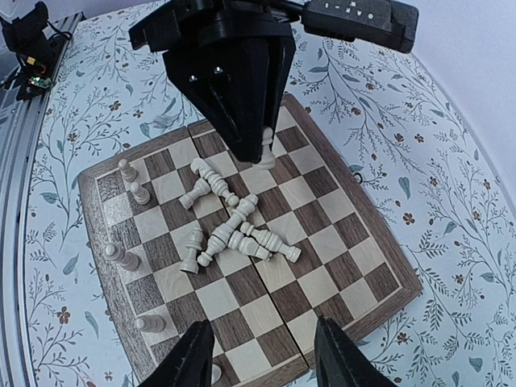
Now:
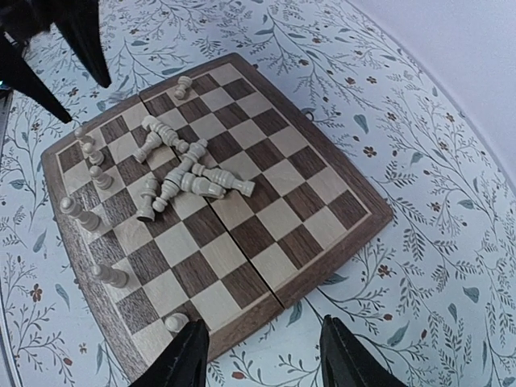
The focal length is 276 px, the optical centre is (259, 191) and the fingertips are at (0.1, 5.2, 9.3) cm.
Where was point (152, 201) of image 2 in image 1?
[197, 255]
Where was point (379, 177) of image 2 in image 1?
[413, 247]
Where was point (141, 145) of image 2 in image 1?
[188, 190]
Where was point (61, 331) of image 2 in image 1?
[87, 357]
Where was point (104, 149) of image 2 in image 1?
[147, 185]
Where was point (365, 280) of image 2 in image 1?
[384, 346]
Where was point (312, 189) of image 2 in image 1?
[352, 259]
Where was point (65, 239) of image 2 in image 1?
[101, 273]
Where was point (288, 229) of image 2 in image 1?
[325, 297]
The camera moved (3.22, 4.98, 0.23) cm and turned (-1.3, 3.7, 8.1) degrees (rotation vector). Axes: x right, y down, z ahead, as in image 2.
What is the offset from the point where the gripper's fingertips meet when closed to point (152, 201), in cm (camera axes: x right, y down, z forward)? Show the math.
In image 1: (197, 255)
Lens distortion: small
With the camera's turn undone = (197, 255) rotated by (1.3, -3.7, -8.1) degrees = (188, 259)
Shift in y = 259 - 201 = 58 px
Pixels from centre = 259 - 191 = 68 px
Depth = (focal length * move down - pixels from centre * move ahead) / shift = (276 * 4.98 - 68 * 0.23) / 58 = (1374.48 - 15.64) / 58 = 1358.84 / 58 = 23.4 cm
Right of the camera ≈ -9.5 cm
Down from the camera ≈ 0.9 cm
From the fingertips = (right, down, depth) - fingertips = (-9.5, 0.9, 23.4) - (0.1, 5.2, 9.3) = (-9.6, -4.3, 14.1) cm
Between the fingers? no
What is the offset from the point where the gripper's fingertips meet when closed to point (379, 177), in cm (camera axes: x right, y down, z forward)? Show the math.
In image 1: (413, 247)
Lens distortion: too large to triangulate
Depth by eye ≈ 29.7 cm
Right of the camera ≈ 13.9 cm
Down from the camera ≈ -1.6 cm
From the fingertips = (right, down, depth) - fingertips = (13.9, -1.6, 29.7) - (0.1, 5.2, 9.3) = (13.8, -6.8, 20.4) cm
Between the fingers? no
